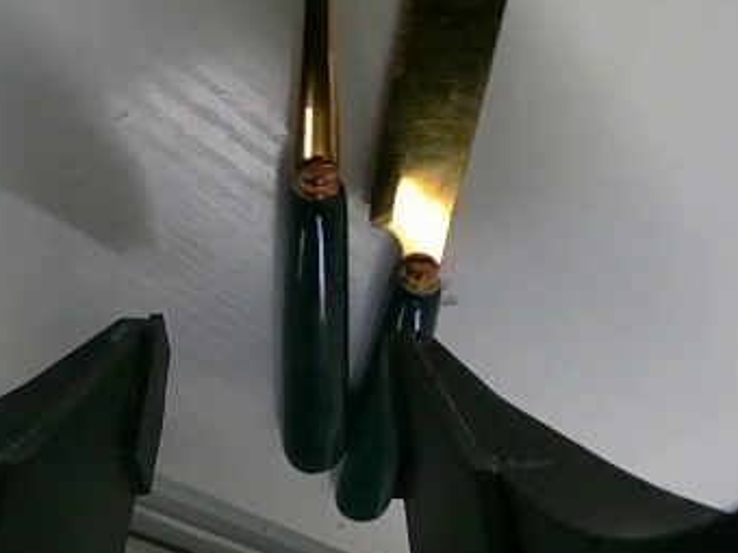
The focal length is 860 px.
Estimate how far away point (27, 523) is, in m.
0.086
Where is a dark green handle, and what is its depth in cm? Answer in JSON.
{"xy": [317, 265], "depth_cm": 15.6}
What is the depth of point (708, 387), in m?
0.218
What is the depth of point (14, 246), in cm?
15.3
